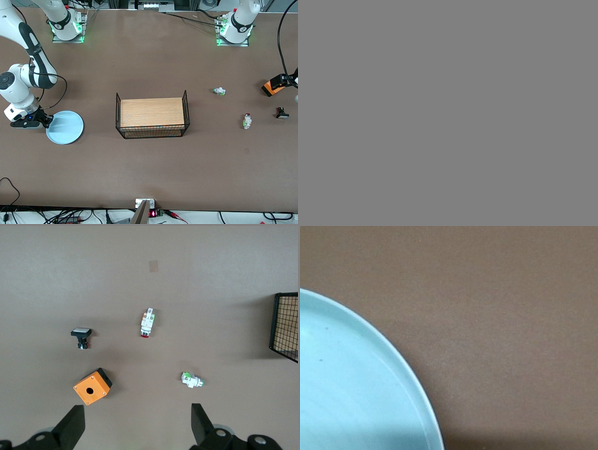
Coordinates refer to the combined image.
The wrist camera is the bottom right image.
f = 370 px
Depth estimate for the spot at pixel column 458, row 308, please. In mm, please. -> The spot at pixel column 458, row 308 sits about 212 millimetres away.
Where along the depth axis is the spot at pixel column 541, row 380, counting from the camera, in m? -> The camera is 0.203 metres from the spot at pixel column 541, row 380.
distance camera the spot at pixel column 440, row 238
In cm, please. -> 22.0 centimetres, roughly.
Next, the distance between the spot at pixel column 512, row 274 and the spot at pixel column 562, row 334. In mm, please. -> Around 44 millimetres, point to point.
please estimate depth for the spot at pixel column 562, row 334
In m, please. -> Estimated at 0.207 metres.
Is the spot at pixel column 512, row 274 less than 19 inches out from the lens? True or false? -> True
